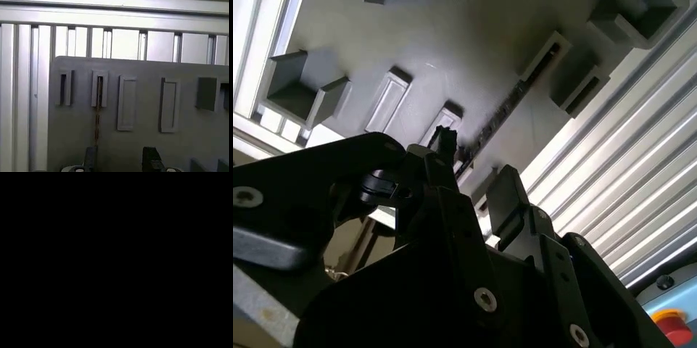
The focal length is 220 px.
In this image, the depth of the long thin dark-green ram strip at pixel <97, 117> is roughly 238 mm.
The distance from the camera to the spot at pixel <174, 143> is 250 mm.
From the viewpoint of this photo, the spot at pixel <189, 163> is 253 mm away.
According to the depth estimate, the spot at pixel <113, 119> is 242 mm from the camera.
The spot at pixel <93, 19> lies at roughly 244 mm from the camera.
